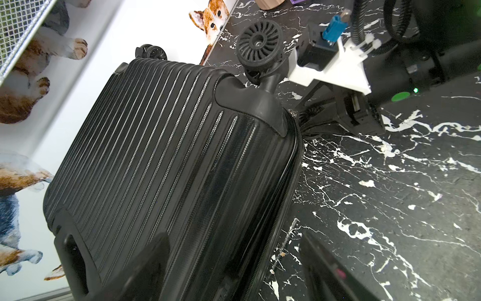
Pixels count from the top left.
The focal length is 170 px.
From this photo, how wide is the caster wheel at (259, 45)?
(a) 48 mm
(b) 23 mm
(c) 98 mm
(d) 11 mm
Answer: a
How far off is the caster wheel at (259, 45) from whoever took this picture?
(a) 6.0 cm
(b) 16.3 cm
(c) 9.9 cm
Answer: b
